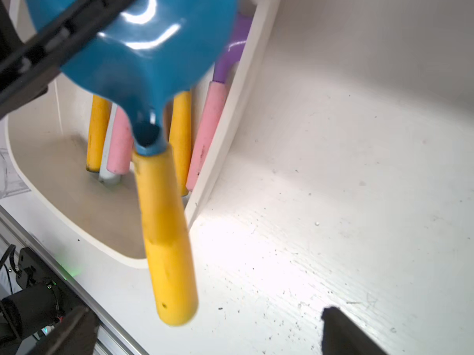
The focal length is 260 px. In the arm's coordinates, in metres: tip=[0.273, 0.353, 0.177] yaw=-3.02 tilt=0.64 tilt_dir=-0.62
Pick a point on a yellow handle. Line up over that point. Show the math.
Yellow handle: pixel (91, 162)
Going straight down, the gripper lands at: (289, 223)
Error right in the image ≈ -0.230 m
Error up in the image ≈ 0.049 m
Image right, in the arm's axes = (cos(yaw), sin(yaw)) = (cos(-3.02), sin(-3.02)) = (-0.993, -0.121)
Image up, in the arm's axes = (-sin(yaw), cos(yaw)) = (0.121, -0.993)
Move = error right · image right + error up · image up = -0.230 · (-0.993, -0.121) + 0.049 · (0.121, -0.993) = (0.234, -0.021) m
Target = tip + move = (0.273, 0.353) + (0.234, -0.021) = (0.507, 0.332) m
Distance to move = √(0.234² + (-0.021)²) = 0.235 m
Lined up before moving (within 0.02 m)? 0.235 ≥ 0.02, so no
